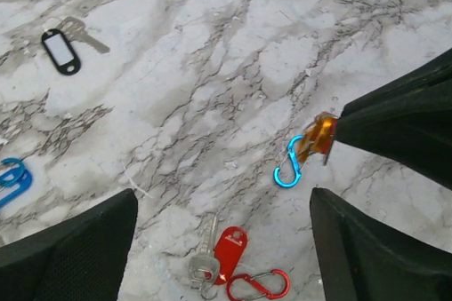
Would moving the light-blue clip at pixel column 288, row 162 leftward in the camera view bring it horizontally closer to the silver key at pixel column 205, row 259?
yes
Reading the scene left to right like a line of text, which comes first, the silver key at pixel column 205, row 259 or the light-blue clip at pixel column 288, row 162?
the silver key
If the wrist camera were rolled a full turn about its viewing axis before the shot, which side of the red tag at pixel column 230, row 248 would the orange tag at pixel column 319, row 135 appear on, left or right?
right
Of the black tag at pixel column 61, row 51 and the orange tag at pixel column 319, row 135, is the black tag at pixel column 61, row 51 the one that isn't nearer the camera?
yes
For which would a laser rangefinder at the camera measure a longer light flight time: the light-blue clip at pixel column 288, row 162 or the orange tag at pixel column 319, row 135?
the light-blue clip
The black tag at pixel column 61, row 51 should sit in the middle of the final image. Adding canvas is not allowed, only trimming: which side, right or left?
right
